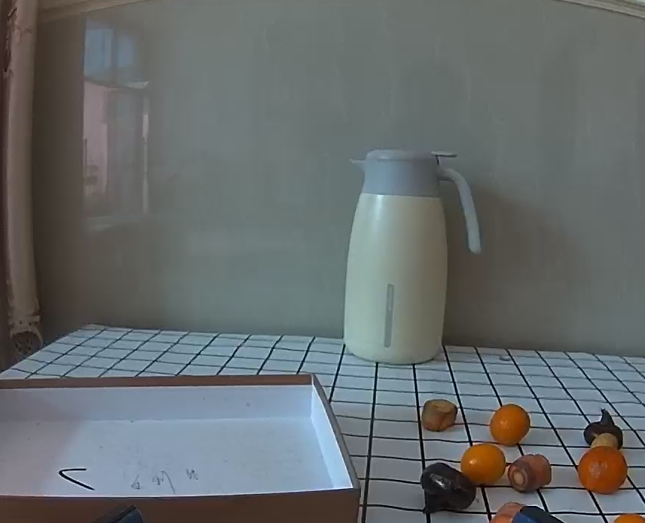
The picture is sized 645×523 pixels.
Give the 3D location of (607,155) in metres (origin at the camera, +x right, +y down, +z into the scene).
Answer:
(0.412, -0.173, 0.735)

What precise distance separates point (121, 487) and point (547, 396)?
46.4 cm

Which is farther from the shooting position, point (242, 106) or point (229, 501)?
point (242, 106)

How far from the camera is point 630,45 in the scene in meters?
0.712

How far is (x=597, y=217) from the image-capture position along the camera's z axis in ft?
2.448

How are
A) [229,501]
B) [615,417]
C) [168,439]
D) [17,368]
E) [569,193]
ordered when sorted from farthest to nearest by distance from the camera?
[569,193] > [17,368] > [615,417] > [168,439] > [229,501]

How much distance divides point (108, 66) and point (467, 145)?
1.843 ft

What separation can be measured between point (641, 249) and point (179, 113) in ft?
2.355

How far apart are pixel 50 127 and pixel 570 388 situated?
2.852ft

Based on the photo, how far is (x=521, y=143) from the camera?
29.52 inches

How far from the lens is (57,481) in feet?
1.223

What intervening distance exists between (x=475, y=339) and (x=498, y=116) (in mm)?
328

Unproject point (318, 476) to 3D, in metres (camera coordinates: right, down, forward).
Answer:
(-0.003, 0.165, 0.406)

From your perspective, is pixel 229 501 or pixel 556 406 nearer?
pixel 229 501

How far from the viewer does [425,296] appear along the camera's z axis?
67.8 centimetres

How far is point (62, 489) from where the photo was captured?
14.33 inches

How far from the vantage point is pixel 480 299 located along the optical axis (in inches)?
30.68

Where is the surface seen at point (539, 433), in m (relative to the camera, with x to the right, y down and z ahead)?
(0.213, 0.161, 0.493)

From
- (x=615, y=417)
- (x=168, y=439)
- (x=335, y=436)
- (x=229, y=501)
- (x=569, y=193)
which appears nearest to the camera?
(x=229, y=501)

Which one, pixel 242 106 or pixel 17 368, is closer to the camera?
pixel 17 368

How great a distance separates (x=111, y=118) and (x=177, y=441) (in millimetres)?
570

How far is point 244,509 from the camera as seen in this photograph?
0.303 m

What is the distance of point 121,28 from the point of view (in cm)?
80.1
